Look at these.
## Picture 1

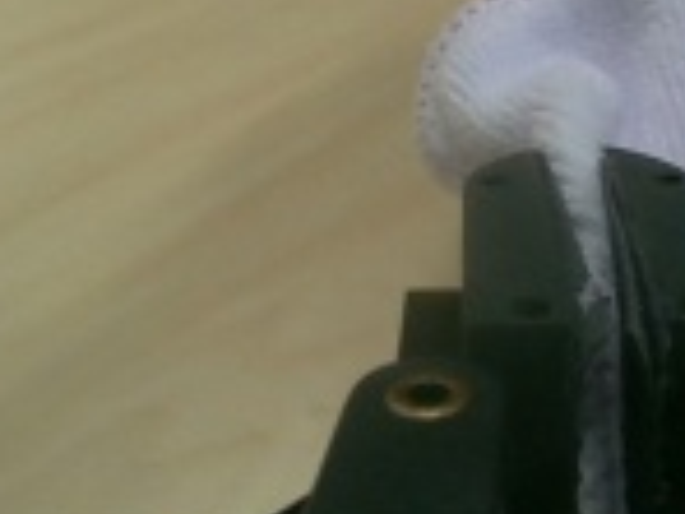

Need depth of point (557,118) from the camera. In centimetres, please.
About 10.8 centimetres.
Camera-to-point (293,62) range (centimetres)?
About 31.1 centimetres.
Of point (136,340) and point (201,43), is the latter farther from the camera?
Yes.
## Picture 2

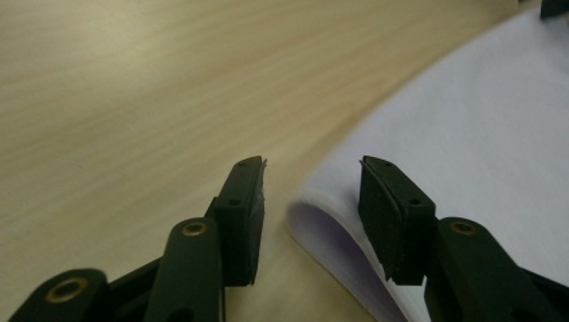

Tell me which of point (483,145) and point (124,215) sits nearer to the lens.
Point (124,215).
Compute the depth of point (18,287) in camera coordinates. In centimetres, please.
About 9.7 centimetres.
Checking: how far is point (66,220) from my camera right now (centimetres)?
About 11.1 centimetres.
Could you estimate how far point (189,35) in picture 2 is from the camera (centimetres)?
About 18.0 centimetres.
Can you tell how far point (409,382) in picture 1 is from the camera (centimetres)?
About 7.3 centimetres.
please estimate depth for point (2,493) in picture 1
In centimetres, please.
About 20.8 centimetres.
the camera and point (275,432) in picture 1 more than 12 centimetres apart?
Yes.
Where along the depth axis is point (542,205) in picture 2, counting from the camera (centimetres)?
About 17.3 centimetres.
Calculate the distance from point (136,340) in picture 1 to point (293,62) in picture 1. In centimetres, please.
About 11.3 centimetres.
